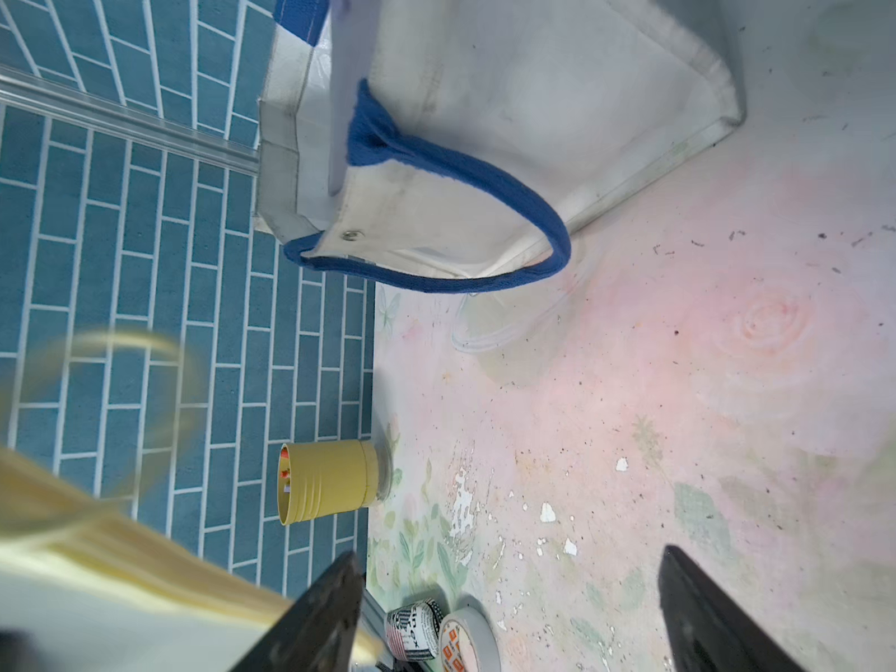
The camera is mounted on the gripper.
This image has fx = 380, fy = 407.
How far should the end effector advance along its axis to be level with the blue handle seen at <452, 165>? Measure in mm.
I'd say 137mm.
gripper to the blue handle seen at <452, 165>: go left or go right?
The answer is left.
